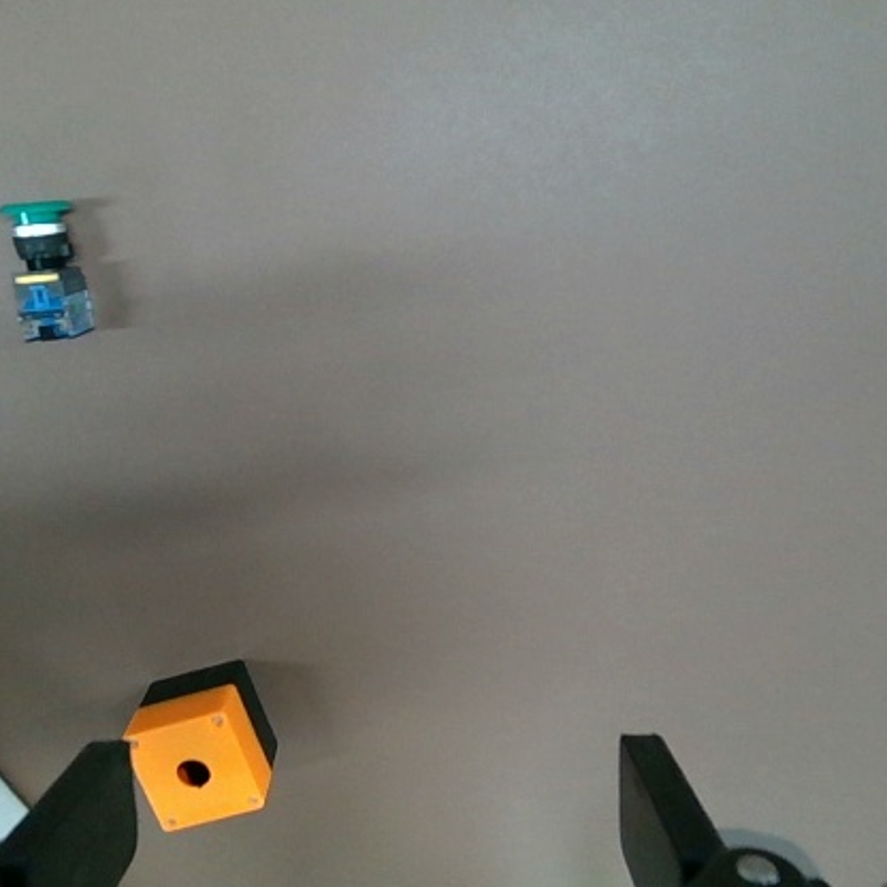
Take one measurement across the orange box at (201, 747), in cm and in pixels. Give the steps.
Actual size ≈ 9.9 cm
Edge pixels: (182, 674), (221, 818)
Size in the image = √((221 − 182)² + (818 − 674)²) = 149 px
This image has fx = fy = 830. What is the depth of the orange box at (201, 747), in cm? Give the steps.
Depth = focal length × actual size / size in the image = 830 × 9.9 / 149 = 55.1 cm
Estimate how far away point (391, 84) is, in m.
0.47
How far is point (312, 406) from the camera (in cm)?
52.8
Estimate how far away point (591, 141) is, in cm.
48.4
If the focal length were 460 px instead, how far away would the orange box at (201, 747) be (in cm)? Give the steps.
Depth = focal length × actual size / size in the image = 460 × 9.9 / 149 = 30.6 cm
